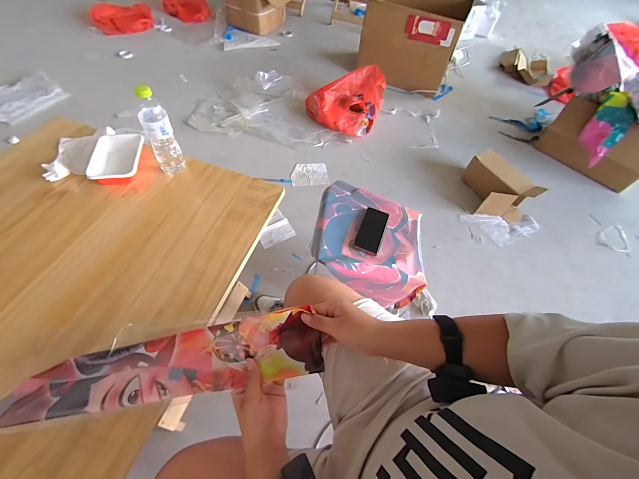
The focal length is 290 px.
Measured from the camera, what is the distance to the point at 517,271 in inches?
49.42

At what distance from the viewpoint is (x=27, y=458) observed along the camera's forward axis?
0.453 metres

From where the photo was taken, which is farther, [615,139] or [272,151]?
[272,151]

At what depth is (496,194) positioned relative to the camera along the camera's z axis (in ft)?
4.343

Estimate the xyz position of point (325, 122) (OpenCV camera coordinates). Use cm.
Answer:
(3.7, -68.5, 169.9)

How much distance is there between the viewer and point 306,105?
1811mm

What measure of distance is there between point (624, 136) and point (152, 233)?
5.447ft

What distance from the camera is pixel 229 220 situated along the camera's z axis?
736mm

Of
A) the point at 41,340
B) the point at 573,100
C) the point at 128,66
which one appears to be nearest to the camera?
the point at 41,340

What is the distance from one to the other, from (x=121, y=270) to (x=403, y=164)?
1.357 meters

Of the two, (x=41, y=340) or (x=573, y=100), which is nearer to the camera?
(x=41, y=340)

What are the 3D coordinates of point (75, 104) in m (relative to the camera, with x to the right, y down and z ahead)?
(-1.428, -0.790, 1.698)

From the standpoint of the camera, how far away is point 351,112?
1.686 meters

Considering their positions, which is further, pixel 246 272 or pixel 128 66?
pixel 128 66

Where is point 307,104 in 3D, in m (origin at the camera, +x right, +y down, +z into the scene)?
(-0.078, -0.841, 1.807)

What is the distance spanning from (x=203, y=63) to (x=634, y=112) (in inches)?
94.12

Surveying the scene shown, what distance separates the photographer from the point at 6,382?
0.492 meters

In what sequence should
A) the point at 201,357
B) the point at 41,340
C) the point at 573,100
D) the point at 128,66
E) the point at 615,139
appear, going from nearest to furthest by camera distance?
the point at 201,357, the point at 41,340, the point at 615,139, the point at 573,100, the point at 128,66

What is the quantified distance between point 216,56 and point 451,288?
2269 millimetres

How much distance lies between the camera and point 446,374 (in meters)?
0.403

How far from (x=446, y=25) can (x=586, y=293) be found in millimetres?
1568

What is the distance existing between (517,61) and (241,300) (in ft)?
7.539

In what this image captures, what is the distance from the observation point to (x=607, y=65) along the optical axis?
116.3 cm
